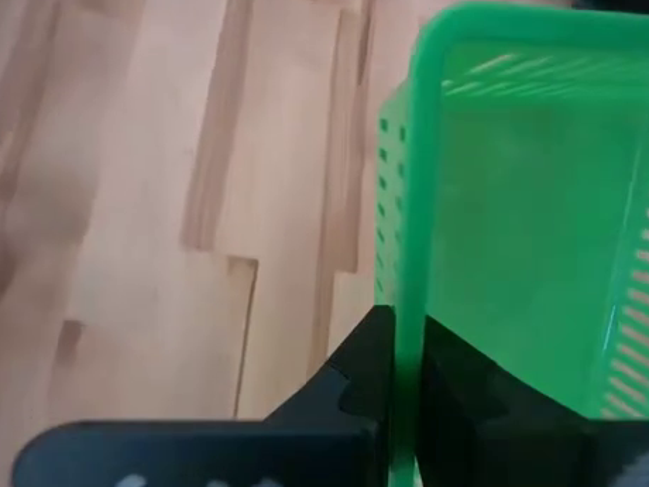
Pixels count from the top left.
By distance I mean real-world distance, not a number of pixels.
The Euclidean distance from pixel column 323, row 331 to pixel column 488, row 19 measures 0.207 meters.
The 3D distance between pixel column 360, row 192 and pixel column 189, row 136 comes to 0.106 meters.
From the look of it, pixel column 360, row 192 is 0.286 meters from the camera.
Taking depth into account, pixel column 318, row 89 and pixel column 61, row 260 are 0.178 meters apart.
Along the camera's viewing axis, pixel column 318, row 89 is 0.298 meters out.
Looking through the camera, pixel column 565, row 411 is about 0.058 meters away.
Between pixel column 488, row 19 and pixel column 61, row 260, the one lying at greater depth is pixel column 61, row 260.
Pixel column 189, row 136 sits 0.268 meters from the camera.
